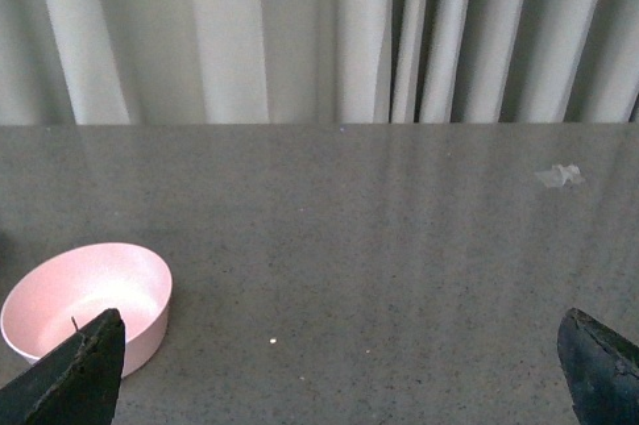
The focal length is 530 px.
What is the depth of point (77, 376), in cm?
8.0
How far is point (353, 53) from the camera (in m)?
0.656
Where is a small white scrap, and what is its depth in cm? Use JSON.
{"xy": [556, 176], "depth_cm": 60.2}
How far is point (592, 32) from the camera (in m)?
0.646
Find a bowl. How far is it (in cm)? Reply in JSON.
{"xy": [88, 279], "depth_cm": 42.6}
